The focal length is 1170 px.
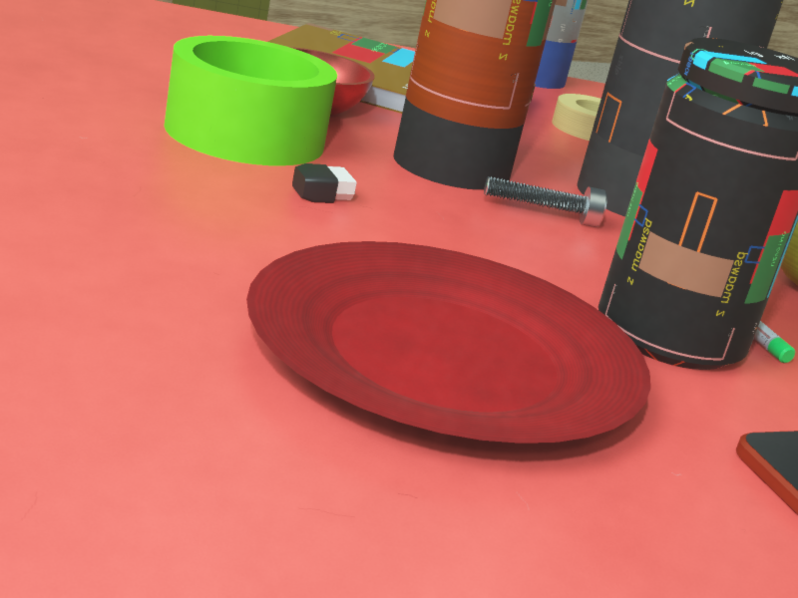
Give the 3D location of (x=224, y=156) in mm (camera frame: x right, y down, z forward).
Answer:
(-100, -82, 676)

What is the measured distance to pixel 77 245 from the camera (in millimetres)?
535

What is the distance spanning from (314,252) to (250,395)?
11.5 cm

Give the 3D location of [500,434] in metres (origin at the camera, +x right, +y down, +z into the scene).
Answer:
(0.037, 0.050, 0.432)

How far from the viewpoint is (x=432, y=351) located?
0.503 m

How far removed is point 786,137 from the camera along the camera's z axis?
0.496 metres

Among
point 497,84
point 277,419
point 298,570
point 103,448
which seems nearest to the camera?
point 298,570

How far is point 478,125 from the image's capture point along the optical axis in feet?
2.290

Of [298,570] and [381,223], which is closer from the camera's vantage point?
[298,570]

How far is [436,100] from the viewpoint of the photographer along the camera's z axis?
698 mm

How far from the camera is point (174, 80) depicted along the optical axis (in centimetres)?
68.4

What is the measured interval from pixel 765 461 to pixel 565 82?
59.3 cm

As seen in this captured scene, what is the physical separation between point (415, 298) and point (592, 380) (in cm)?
9.7

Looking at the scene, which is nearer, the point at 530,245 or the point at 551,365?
the point at 551,365

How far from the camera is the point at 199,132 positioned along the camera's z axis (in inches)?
26.58

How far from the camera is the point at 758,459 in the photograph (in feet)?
1.540

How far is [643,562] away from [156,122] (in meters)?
0.434
